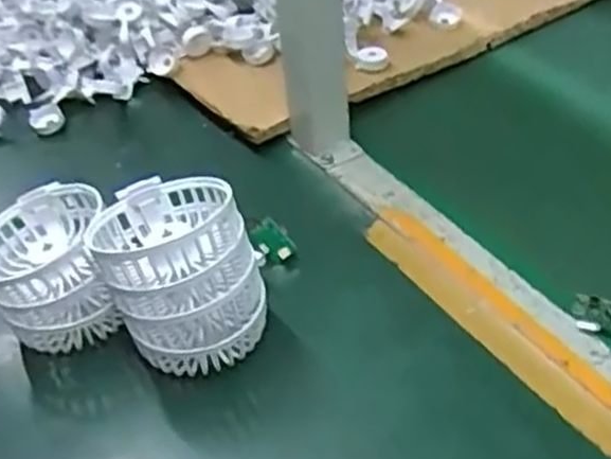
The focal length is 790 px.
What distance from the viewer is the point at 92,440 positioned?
489mm

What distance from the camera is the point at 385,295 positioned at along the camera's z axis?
534mm

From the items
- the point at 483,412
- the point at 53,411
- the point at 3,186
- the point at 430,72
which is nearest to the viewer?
the point at 483,412

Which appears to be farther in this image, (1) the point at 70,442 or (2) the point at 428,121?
(2) the point at 428,121

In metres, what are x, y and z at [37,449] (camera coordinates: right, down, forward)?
(-0.164, 0.135, 0.490)

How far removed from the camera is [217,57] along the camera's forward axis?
2.497 feet

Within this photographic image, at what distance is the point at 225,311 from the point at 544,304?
0.214 meters

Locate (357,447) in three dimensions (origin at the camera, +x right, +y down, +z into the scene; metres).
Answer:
(0.030, 0.126, 0.450)

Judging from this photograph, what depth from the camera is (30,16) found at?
802 mm

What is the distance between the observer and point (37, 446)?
1.614ft

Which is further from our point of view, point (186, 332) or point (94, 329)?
point (94, 329)

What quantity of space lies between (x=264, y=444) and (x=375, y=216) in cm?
21.3

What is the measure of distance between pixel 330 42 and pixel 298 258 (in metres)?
0.170

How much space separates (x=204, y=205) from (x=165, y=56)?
27.6 cm

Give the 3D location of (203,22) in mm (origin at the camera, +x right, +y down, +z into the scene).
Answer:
(-97, -197, 764)

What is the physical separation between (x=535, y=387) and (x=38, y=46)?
587mm

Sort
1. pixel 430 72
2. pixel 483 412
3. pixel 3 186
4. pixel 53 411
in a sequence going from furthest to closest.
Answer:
pixel 430 72
pixel 3 186
pixel 53 411
pixel 483 412

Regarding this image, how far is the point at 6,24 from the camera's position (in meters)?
0.819

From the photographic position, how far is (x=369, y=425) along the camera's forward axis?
45.9cm

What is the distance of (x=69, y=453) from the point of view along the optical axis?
19.07 inches

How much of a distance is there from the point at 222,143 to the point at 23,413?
0.293 meters

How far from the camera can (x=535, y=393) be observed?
46.4cm
